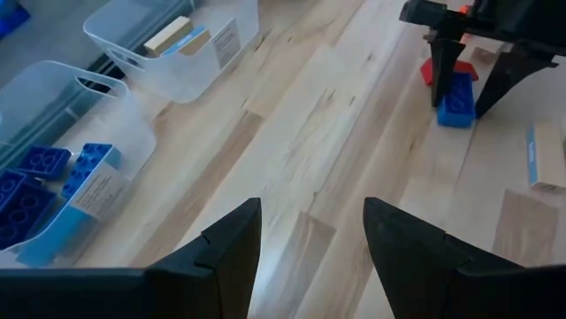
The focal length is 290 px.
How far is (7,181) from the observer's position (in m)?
0.302

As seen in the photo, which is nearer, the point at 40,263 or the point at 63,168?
the point at 40,263

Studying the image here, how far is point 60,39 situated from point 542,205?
8.193 feet

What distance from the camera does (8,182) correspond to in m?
0.302

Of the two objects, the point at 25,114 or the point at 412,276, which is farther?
the point at 25,114

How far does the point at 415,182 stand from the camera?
0.961ft

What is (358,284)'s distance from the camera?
0.250 m

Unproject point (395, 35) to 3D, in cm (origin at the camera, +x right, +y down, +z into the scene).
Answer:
(15.5, -17.7, 40.0)

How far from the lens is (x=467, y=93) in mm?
319

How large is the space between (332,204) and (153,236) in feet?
0.603

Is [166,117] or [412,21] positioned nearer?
[412,21]

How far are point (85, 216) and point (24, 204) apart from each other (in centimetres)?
7.0

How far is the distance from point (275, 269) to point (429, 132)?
0.732 ft

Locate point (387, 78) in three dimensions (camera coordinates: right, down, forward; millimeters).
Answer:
(130, -106, 364)

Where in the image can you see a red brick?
(429, 72)

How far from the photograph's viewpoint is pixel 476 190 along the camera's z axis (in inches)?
11.13

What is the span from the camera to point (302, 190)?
29.9cm

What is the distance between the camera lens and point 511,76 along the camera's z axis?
288 mm
